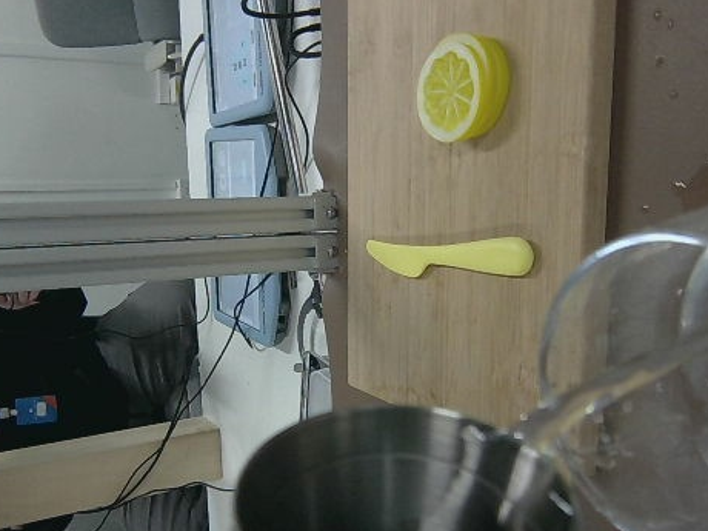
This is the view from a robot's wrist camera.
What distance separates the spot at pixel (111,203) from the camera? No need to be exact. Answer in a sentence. The depth is 528 mm.
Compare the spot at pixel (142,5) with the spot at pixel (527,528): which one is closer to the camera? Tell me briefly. The spot at pixel (527,528), it seems.
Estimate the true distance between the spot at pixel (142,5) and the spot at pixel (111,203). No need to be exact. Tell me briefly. Around 1554 mm.
